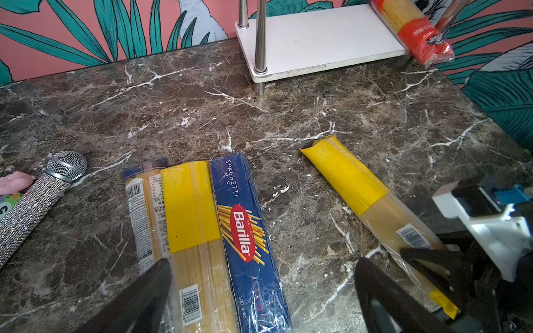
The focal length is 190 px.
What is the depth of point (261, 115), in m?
0.44
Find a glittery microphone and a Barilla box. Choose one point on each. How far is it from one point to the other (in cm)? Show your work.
Glittery microphone: at (67, 163), depth ≈ 32.3 cm
Barilla box: at (259, 301), depth ≈ 25.7 cm
Gap in the image plane ≈ 37.7 cm
Depth gap = 32.3 - 25.7 = 6.6 cm
Straight-line distance = √(gap in the image plane² + depth gap²) = √(37.7² + 6.6²) = 38.3 cm
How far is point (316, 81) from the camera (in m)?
0.49
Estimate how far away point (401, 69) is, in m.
0.53
